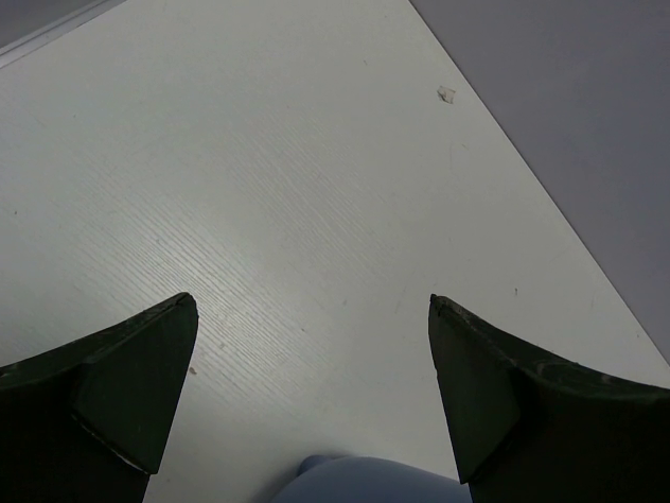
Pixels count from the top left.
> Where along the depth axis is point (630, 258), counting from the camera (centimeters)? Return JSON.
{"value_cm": 60.1}
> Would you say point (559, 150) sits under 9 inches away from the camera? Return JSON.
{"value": false}
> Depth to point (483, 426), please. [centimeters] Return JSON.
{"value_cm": 9.7}
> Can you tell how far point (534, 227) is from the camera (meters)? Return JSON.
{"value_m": 0.573}
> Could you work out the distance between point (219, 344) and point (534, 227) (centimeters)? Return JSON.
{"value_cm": 45.0}
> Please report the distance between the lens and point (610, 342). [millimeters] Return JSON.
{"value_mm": 622}
